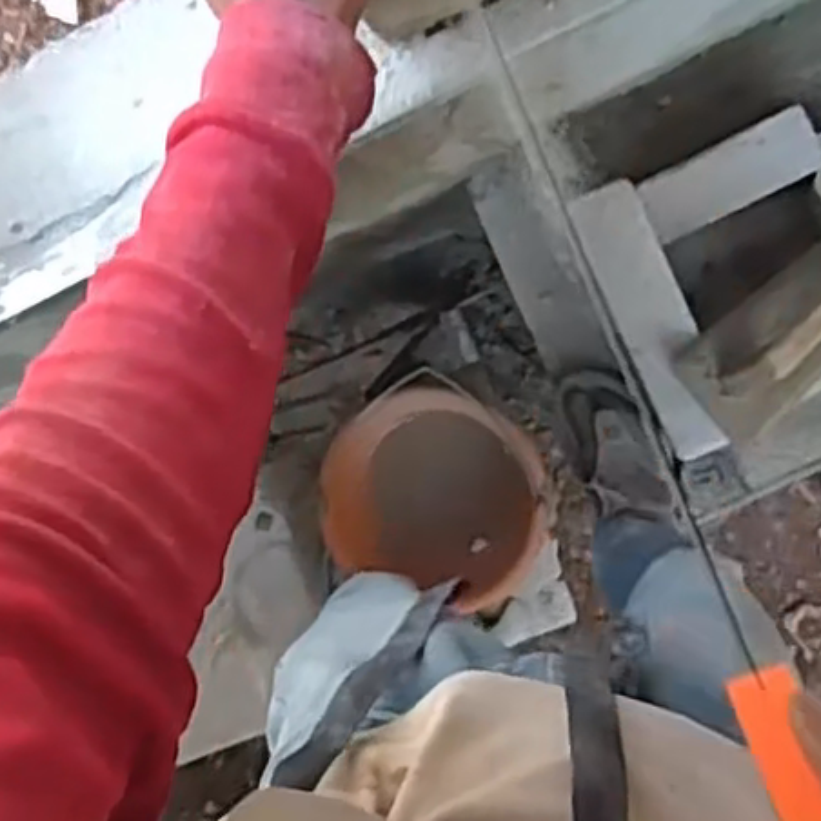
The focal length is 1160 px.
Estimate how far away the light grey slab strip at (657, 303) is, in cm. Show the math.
Edge pixels: (597, 189), (711, 452)
Physical size ≈ 30.0 cm
Apparent size = √((711 - 597)² + (452 - 189)²) = 287 px
Distance from the camera = focal length × physical size / apparent size = 1160 × 30.0 / 287 = 121.3 cm
